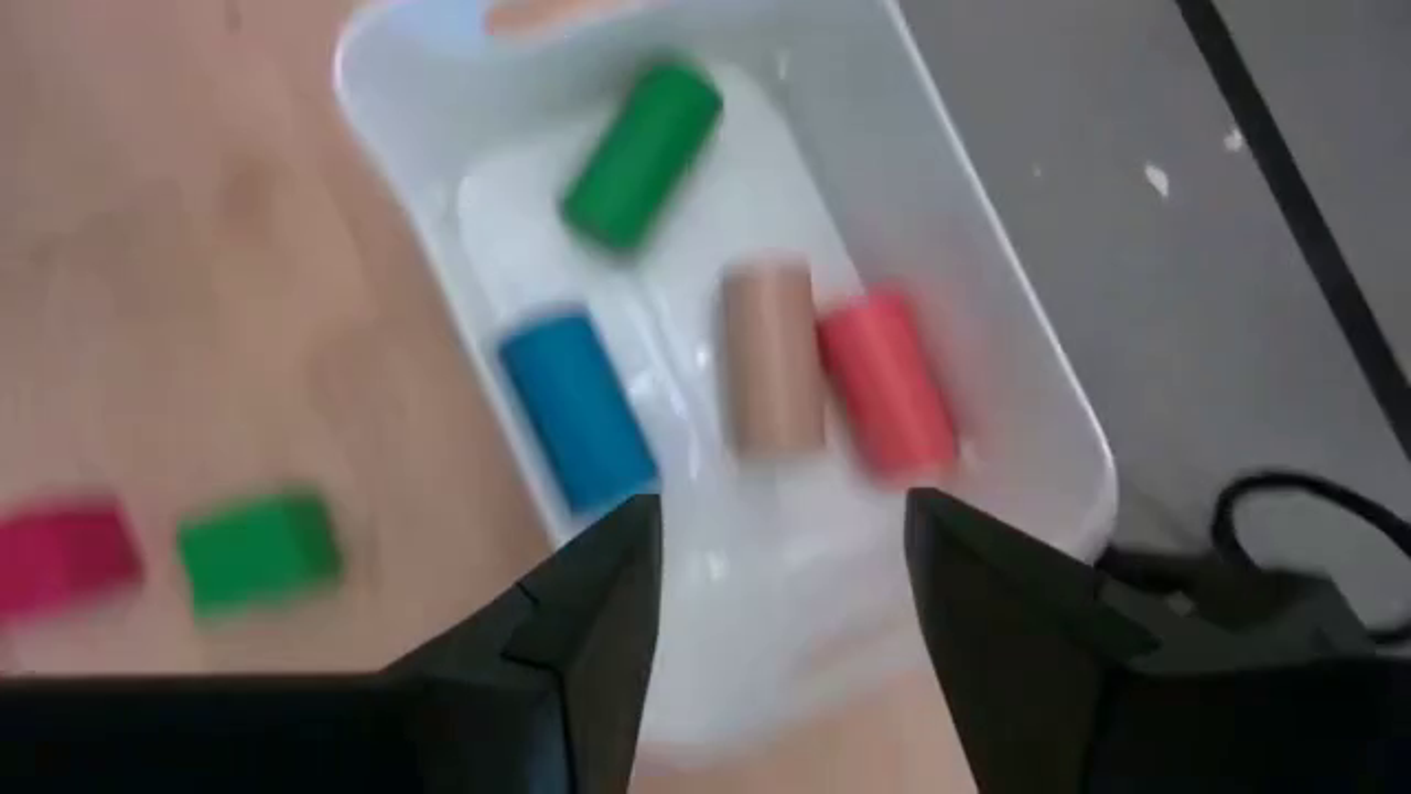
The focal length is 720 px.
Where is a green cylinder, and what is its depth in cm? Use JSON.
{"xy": [658, 133], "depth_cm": 22.3}
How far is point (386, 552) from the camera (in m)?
0.232
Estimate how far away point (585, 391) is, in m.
0.211
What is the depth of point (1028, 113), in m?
0.274
